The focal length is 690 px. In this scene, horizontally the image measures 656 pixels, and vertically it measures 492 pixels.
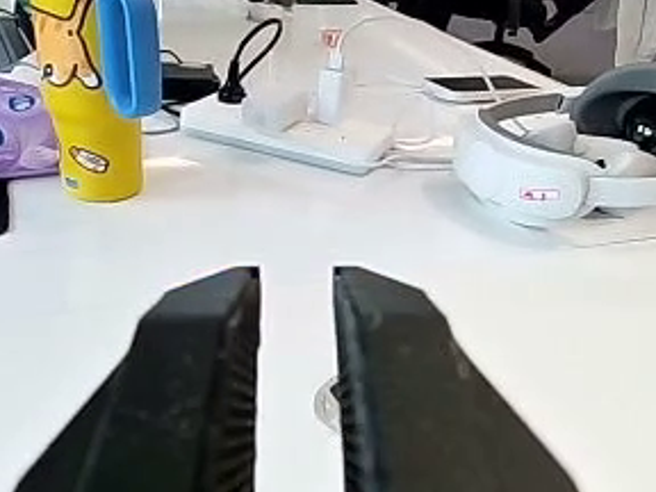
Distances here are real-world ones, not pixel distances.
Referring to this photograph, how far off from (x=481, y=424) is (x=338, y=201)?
553mm

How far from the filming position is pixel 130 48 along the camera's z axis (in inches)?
19.05

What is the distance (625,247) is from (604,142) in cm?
15.9

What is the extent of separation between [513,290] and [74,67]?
371 mm

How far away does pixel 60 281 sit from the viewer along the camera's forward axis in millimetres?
467

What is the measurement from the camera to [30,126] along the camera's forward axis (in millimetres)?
592

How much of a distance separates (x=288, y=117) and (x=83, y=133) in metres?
0.22

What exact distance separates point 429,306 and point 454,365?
1.0cm

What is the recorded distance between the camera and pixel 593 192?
0.56 meters

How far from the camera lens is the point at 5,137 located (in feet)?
1.92

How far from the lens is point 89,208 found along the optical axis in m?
0.57

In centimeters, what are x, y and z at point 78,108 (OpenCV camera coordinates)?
(-19.9, -11.0, 53.8)

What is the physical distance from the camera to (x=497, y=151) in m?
0.57

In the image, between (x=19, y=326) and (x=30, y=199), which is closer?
(x=19, y=326)

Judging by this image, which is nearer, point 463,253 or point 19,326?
point 19,326

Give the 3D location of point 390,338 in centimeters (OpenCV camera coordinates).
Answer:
(0.7, 1.0, 7.5)

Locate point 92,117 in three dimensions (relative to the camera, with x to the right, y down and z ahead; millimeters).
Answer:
(-190, -103, 543)

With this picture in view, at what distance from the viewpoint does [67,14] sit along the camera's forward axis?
500mm

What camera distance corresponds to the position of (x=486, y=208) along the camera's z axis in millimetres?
626

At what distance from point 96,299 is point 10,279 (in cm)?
6.8
